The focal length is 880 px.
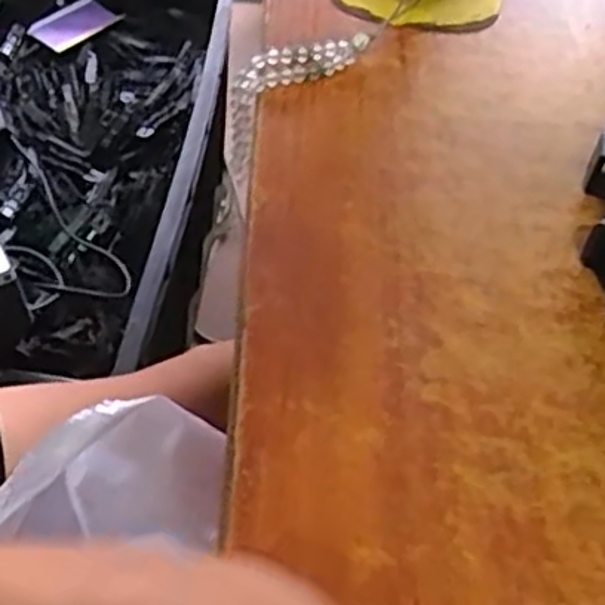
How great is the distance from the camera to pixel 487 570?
0.908ft

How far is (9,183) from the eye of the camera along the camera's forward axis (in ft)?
2.67

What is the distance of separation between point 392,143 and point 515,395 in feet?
0.42

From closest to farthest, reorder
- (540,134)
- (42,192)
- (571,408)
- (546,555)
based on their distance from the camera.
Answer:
(546,555) < (571,408) < (540,134) < (42,192)

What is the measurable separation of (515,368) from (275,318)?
85mm

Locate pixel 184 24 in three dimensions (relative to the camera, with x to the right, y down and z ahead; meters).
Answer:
(-0.140, -0.334, 1.016)

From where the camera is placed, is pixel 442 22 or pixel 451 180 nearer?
pixel 451 180

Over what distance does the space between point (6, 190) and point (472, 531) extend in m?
0.64

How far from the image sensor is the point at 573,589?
0.905ft

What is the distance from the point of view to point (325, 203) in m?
0.36

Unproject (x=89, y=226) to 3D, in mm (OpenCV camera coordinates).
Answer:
(-192, -69, 777)

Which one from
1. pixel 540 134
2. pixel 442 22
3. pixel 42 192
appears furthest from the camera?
pixel 42 192

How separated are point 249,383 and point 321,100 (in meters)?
0.16

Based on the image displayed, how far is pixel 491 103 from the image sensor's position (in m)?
0.41

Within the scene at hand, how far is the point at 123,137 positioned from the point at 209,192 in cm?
29.1

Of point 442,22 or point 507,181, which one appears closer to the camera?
point 507,181

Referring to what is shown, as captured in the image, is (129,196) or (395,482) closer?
(395,482)

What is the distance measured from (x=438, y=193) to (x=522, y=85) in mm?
90

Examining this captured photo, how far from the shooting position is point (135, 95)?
35.43 inches

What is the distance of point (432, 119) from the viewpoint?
39.8 centimetres

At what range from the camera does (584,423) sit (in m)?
0.31

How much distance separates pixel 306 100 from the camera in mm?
401

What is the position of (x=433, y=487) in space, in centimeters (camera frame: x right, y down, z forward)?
(4.0, 5.6, 29.0)
